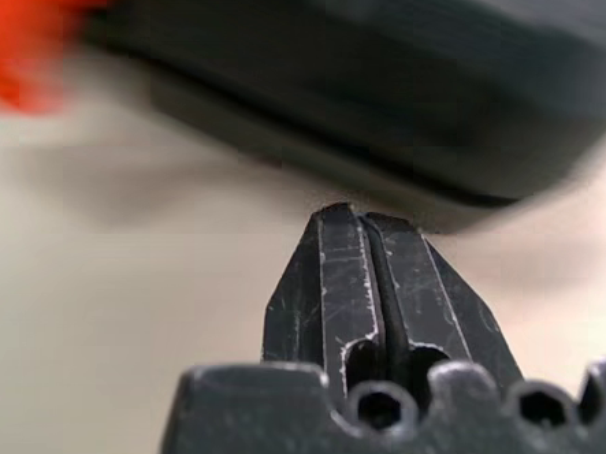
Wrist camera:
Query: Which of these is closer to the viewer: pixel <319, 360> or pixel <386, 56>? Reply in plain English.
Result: It looks like pixel <319, 360> is nearer.
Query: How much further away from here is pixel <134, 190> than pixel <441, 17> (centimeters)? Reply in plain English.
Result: It's 3.7 cm farther away.
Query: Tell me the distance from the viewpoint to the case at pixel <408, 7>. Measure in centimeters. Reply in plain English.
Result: It's 8.1 cm away.
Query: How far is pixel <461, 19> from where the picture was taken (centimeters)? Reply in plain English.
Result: Around 8.1 cm.
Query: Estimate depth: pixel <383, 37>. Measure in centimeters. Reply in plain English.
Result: I'd say 8.3 cm.
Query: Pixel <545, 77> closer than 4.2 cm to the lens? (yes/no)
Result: no
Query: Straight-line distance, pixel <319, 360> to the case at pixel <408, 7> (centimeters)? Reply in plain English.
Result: About 5.4 cm apart.
